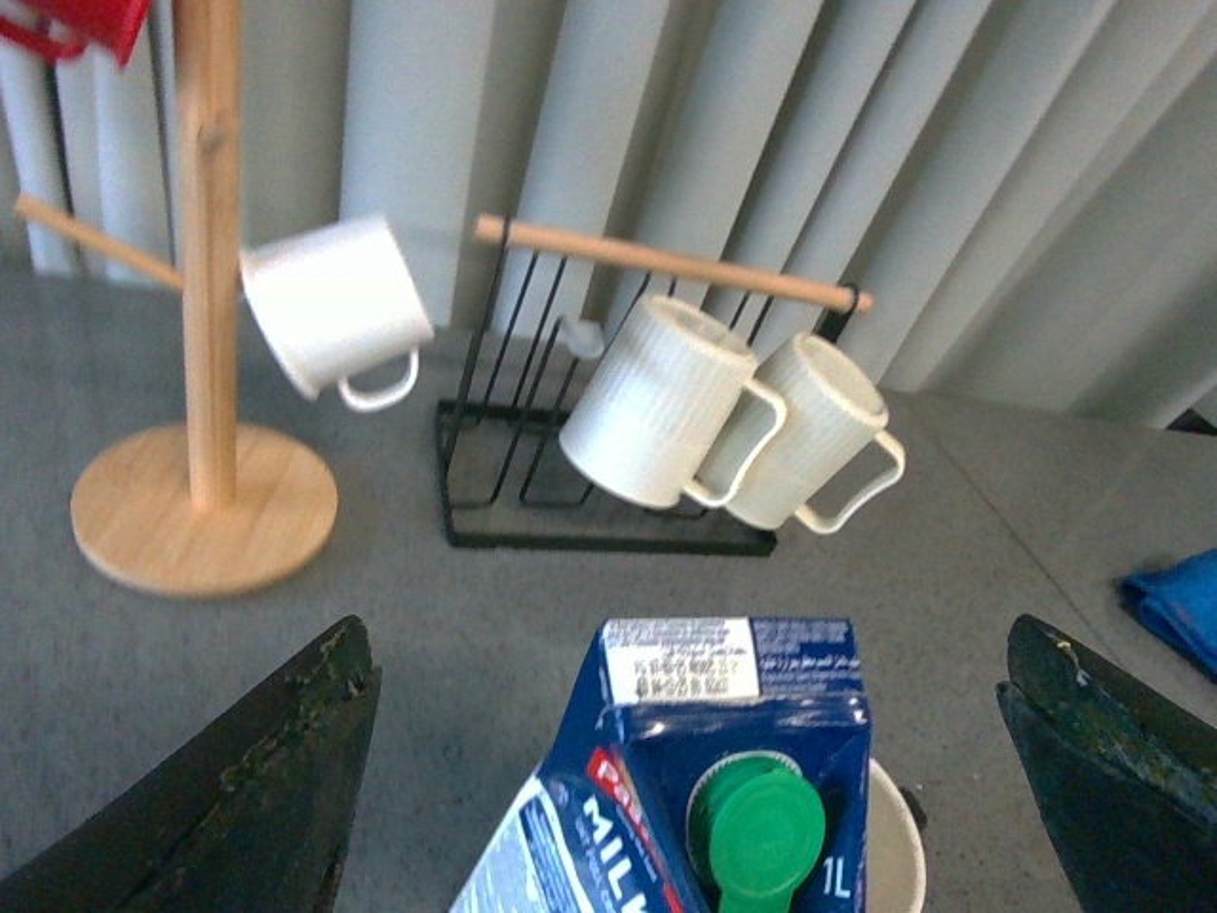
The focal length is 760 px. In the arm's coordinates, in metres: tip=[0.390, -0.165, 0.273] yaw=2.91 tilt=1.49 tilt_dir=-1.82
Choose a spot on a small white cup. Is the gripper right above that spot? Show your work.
Small white cup: pixel (341, 310)
Where the gripper would land: below the picture
Offset right in the picture ≈ -0.104 m
Offset up in the picture ≈ 0.247 m
Picture right, in the arm's axes = (cos(yaw), sin(yaw)) = (cos(2.91), sin(2.91)) = (-0.973, 0.230)
Picture up, in the arm's axes = (-sin(yaw), cos(yaw)) = (-0.230, -0.973)
Move = offset right * picture right + offset up * picture up = -0.104 * (-0.973, 0.230) + 0.247 * (-0.230, -0.973) = (0.044, -0.264) m
New position = tip + move = (0.390, -0.165) + (0.044, -0.264) = (0.434, -0.429) m
Distance to move = sqrt(0.044^2 + (-0.264)^2) = 0.268 m
Lined up (within 0.02 m)? 0.268 >= 0.02, so no
